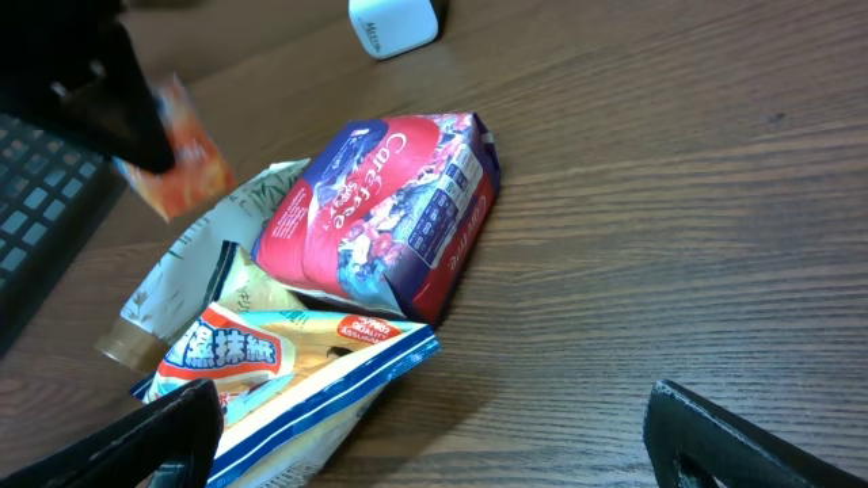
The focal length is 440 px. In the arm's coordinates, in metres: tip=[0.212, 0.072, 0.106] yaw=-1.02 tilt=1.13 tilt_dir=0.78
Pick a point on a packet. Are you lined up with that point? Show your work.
Packet: pixel (369, 235)
Going straight down, the gripper lands at: (552, 486)
Error right in the image ≈ -0.066 m
Error up in the image ≈ 0.114 m
Image right, in the arm's axes = (cos(yaw), sin(yaw)) = (cos(-1.02), sin(-1.02)) = (0.523, -0.852)
Image up, in the arm's axes = (-sin(yaw), cos(yaw)) = (0.852, 0.523)
Move = error right × image right + error up × image up = -0.066 × (0.523, -0.852) + 0.114 × (0.852, 0.523) = (0.063, 0.116) m
Target = tip + move = (0.212, 0.072) + (0.063, 0.116) = (0.275, 0.188) m
Distance to move = √(0.063² + 0.116²) = 0.132 m
Lined up (within 0.02 m)? 0.132 ≥ 0.02, so no
